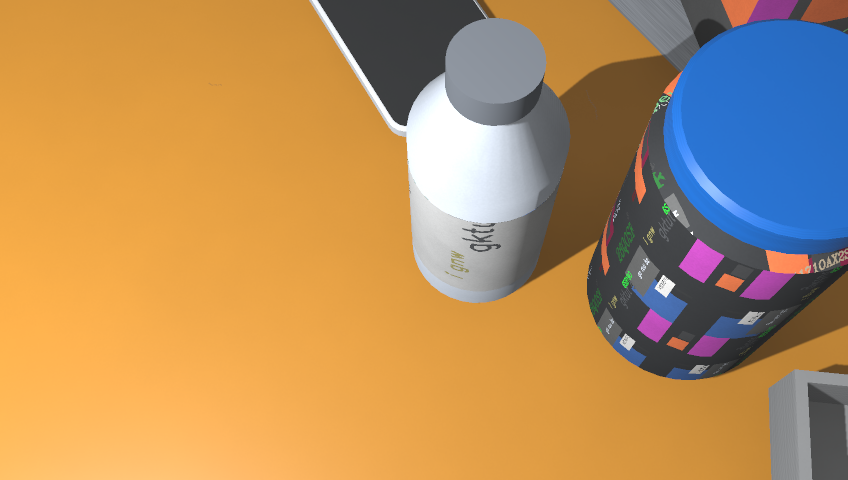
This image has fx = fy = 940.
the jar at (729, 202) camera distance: 25.4 cm
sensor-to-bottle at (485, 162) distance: 29.8 cm
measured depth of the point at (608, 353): 39.2 cm
